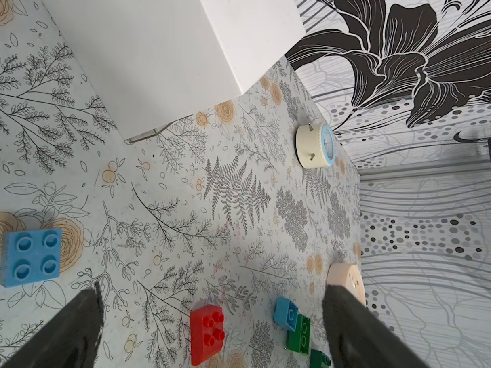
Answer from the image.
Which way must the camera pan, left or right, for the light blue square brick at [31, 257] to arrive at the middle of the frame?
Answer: left
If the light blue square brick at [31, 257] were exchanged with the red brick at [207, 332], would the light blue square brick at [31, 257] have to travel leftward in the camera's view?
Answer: no
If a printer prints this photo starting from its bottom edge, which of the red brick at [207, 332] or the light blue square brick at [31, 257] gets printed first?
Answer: the red brick
